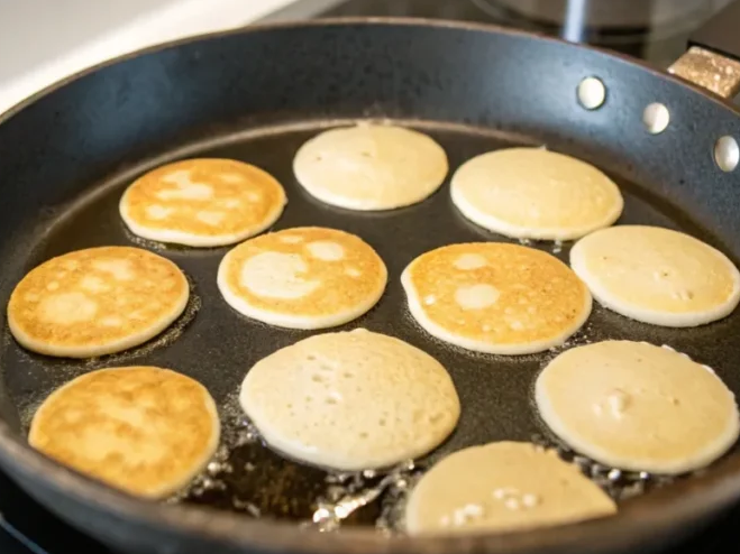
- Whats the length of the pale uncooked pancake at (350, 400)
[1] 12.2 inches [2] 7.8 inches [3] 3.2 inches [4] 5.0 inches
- 3
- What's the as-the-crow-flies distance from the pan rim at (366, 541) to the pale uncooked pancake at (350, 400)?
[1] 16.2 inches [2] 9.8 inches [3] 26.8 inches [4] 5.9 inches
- 4
